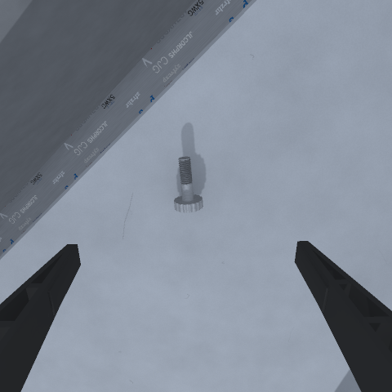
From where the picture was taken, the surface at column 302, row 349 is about 268 millimeters away.
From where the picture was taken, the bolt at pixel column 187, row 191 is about 206 millimeters away.
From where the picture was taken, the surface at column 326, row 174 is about 216 millimeters away.
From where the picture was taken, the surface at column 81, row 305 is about 255 millimeters away.
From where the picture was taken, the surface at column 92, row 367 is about 277 millimeters away.
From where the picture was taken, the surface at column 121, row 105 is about 1068 millimeters away.
